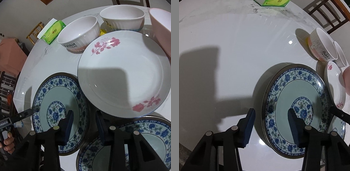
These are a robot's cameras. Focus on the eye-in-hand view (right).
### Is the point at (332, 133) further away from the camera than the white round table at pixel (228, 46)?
No

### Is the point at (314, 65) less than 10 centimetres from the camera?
No

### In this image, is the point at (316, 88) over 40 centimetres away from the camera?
No

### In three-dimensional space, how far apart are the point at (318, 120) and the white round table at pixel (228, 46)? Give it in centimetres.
25.9 centimetres

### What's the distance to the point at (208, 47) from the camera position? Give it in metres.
0.132 metres

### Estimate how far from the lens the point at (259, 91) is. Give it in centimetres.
15.2 centimetres

